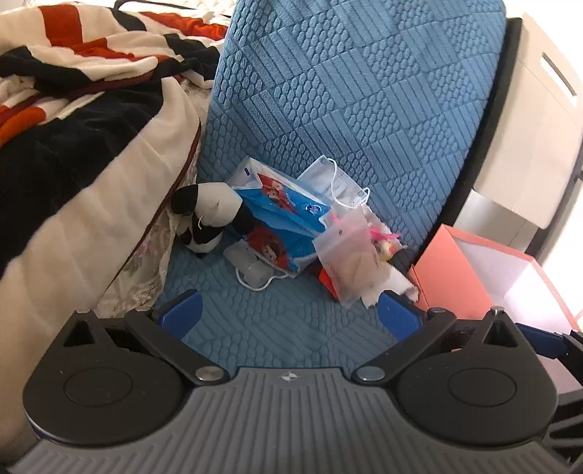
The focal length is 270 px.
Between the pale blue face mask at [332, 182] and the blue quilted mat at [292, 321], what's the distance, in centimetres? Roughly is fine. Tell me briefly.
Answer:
18 centimetres or so.
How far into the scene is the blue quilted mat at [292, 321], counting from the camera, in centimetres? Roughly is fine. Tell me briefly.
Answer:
Approximately 33 centimetres.
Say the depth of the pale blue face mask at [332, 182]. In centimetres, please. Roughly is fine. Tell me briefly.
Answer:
About 35 centimetres from the camera.
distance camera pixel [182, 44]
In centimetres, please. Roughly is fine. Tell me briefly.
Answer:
42 centimetres.
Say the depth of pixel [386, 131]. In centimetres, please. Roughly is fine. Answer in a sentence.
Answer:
It's about 32 centimetres away.
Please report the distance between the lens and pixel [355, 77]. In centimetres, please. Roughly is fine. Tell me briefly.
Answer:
Roughly 29 centimetres from the viewpoint.
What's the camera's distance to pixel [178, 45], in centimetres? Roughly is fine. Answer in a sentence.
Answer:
It's about 41 centimetres away.
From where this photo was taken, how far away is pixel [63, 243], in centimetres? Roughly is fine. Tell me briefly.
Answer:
Roughly 13 centimetres from the viewpoint.
